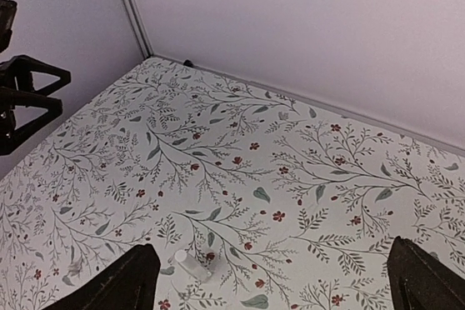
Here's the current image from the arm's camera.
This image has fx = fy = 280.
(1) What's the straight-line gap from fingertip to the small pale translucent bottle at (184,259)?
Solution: 236mm
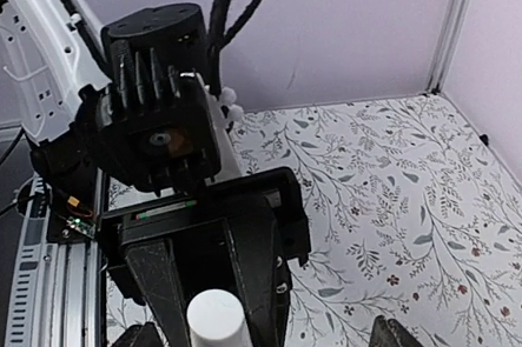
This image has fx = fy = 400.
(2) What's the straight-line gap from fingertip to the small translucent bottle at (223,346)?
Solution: 16mm
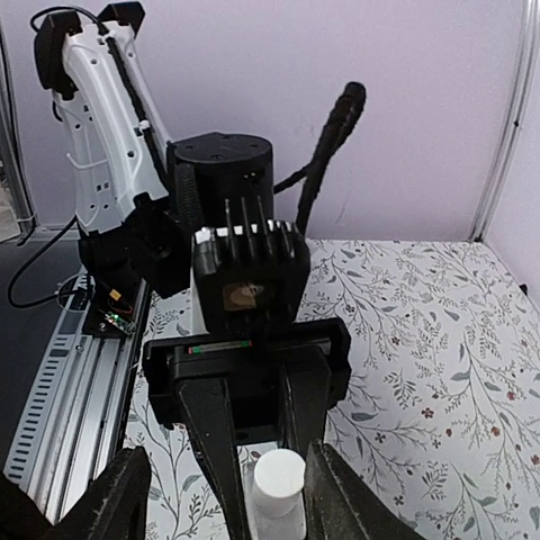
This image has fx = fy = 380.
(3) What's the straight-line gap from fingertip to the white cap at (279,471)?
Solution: 17mm
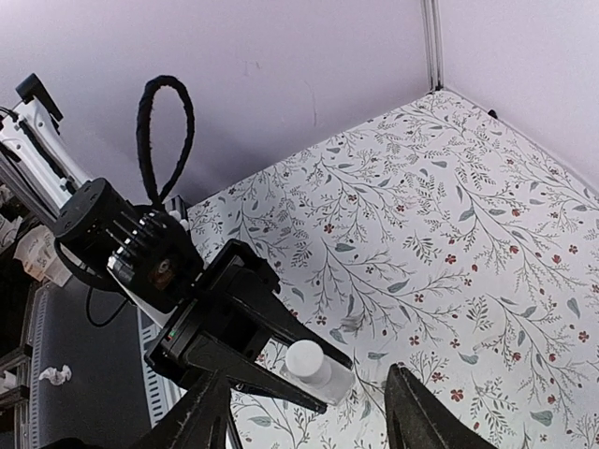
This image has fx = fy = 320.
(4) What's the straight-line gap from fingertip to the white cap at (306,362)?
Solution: 29mm
